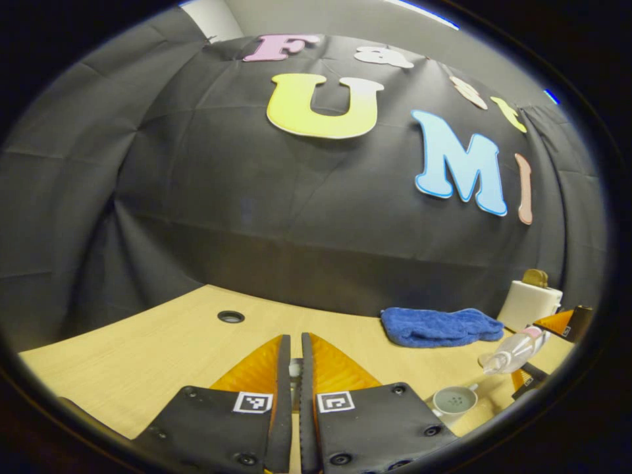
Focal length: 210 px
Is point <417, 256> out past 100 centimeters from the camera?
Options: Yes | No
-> No
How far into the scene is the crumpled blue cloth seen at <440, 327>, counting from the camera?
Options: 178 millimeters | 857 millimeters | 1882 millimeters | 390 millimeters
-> 390 millimeters
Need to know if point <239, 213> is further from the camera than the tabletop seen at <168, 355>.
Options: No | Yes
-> Yes
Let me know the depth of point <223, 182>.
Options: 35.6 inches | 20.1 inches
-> 20.1 inches
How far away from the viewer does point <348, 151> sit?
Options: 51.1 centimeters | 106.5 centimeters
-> 51.1 centimeters
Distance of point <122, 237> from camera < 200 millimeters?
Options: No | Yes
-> No
